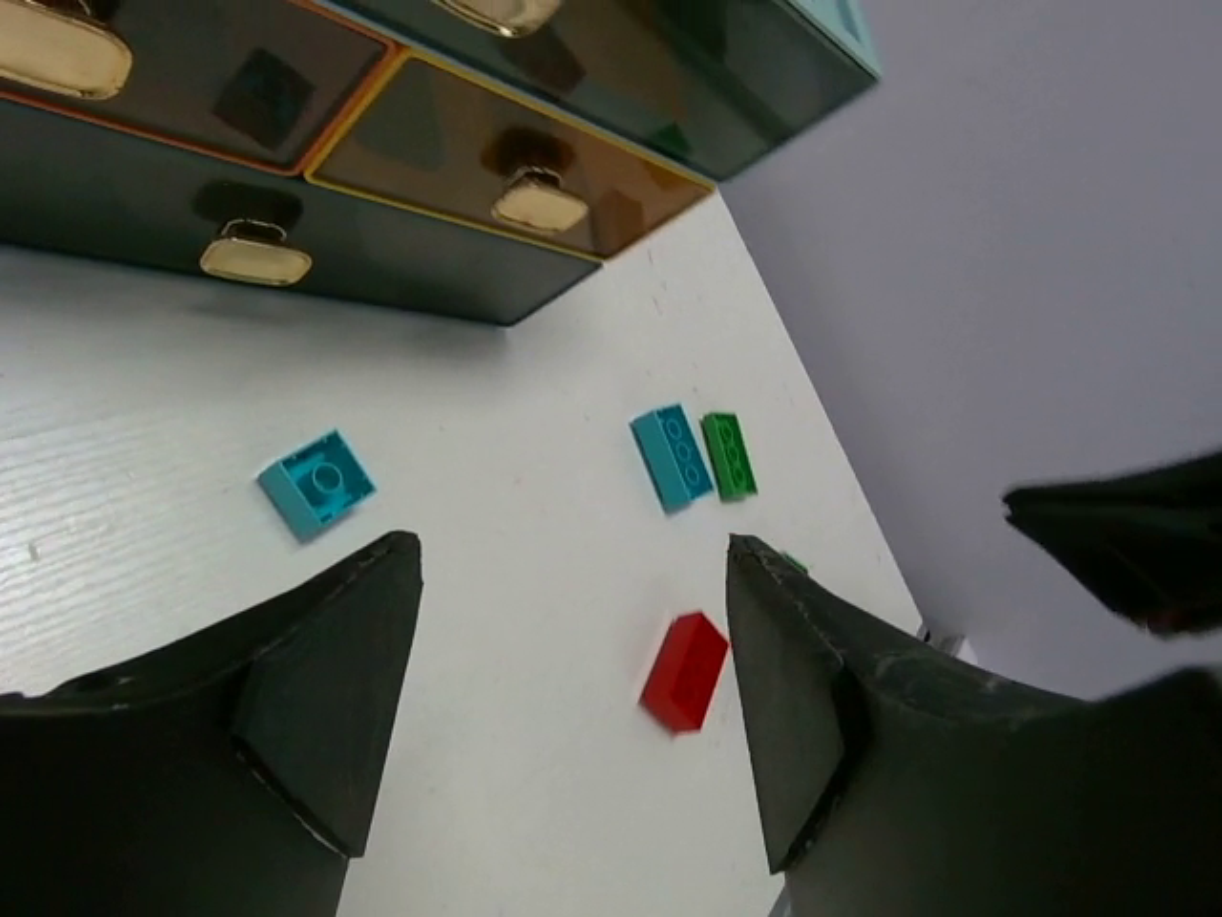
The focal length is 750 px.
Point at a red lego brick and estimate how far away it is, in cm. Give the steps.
Pixel: (676, 696)
Opposite edges: (665, 724), (707, 622)
Size in pixels = sqrt((707 - 665)^2 + (724 - 622)^2) = 110 px
True size: about 6.5 cm
Depth = focal length * true size / size in pixels = 750 * 6.5 / 110 = 44.3 cm
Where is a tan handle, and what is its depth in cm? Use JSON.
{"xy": [62, 52], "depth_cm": 18.3}
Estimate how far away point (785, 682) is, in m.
0.10
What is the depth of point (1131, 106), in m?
0.56
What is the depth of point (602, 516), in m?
0.45
